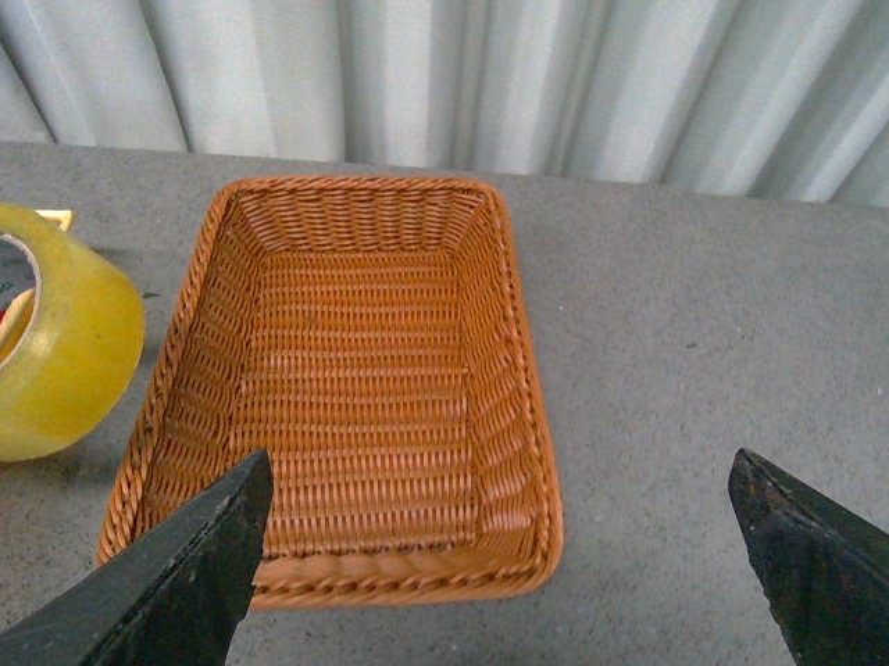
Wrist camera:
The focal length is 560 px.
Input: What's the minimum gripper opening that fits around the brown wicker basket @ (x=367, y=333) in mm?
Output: approximately 238 mm
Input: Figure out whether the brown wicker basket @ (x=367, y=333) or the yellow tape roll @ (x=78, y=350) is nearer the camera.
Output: the yellow tape roll
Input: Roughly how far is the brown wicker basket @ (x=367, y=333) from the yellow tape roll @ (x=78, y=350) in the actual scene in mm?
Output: approximately 222 mm
